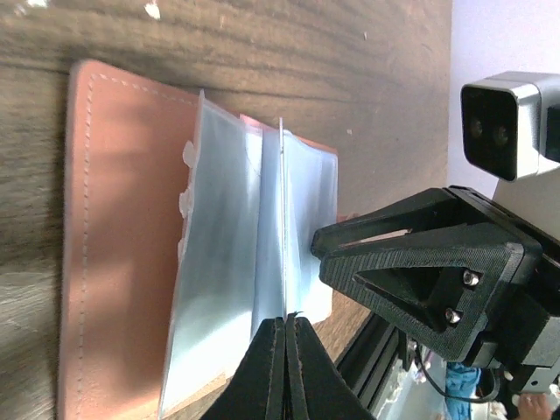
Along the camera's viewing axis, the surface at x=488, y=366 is 15.8 cm out.
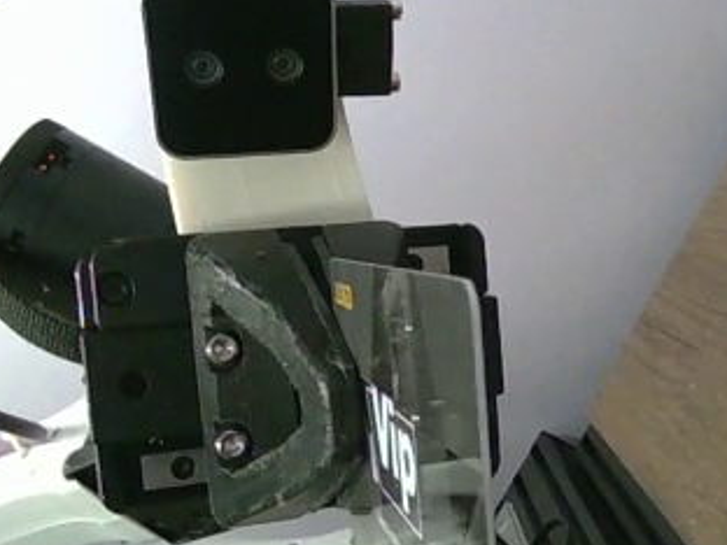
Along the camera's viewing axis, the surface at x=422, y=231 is 23.8 cm out.
